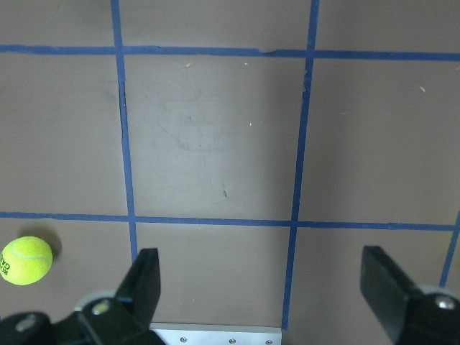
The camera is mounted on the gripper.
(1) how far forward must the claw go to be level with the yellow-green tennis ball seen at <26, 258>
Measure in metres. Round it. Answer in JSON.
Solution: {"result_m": 0.27}
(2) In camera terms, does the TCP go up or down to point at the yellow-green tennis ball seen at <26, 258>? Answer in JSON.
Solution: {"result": "down"}
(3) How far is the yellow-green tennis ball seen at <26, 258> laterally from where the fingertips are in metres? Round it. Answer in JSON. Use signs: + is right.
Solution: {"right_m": -0.31}
